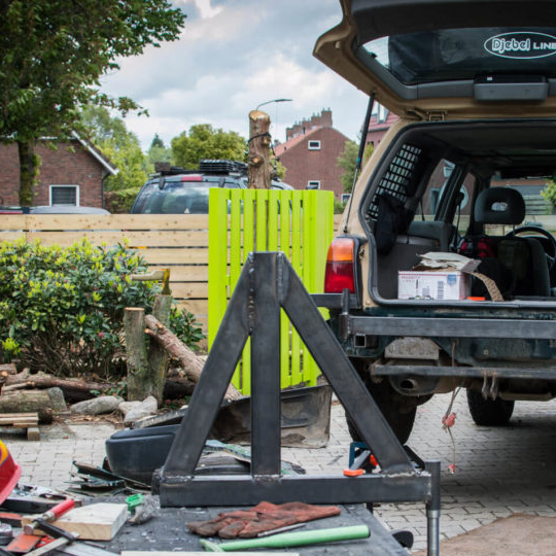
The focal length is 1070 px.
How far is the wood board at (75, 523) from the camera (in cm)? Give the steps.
Edge pixels: (21, 520), (126, 520)
Actual span ~ 29.0 cm
Span in the image = 126 - 21 = 105 px
Distance from the camera = focal length * actual span / span in the image = 1070 * 29.0 / 105 = 295.5 cm
